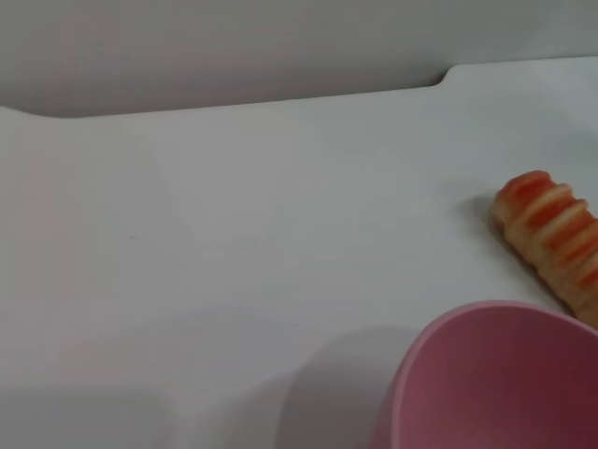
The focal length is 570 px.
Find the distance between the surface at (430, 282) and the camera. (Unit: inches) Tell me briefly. I'd say 12.8 in.
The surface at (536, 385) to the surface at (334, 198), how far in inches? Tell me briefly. Close to 6.1 in.
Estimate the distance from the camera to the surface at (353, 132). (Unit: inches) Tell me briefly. That's 15.7 in.
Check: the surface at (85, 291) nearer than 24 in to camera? yep
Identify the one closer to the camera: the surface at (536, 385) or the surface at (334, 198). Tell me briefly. The surface at (536, 385) sits closer.
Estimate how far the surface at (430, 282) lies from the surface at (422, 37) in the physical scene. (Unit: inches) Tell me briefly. The distance is about 9.2 in.
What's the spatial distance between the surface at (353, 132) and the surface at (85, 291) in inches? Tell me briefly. Straight line: 8.7 in.
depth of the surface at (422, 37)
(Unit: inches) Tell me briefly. Looks like 18.3 in.
